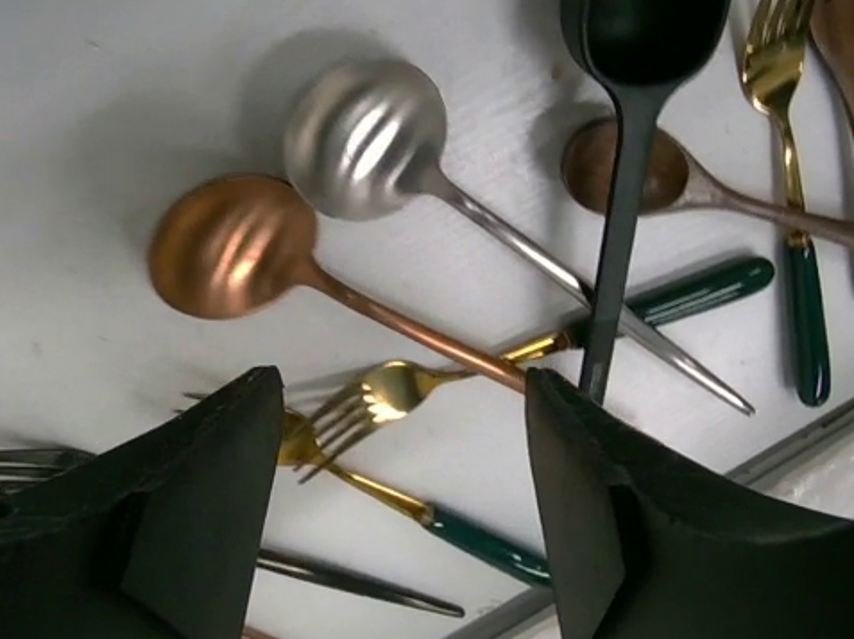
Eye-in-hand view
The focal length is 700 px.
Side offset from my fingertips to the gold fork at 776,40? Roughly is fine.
12 centimetres right

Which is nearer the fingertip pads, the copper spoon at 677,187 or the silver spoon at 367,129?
The silver spoon

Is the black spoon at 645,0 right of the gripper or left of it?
Right

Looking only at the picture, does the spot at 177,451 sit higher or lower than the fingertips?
Lower

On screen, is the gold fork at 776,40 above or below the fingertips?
Above

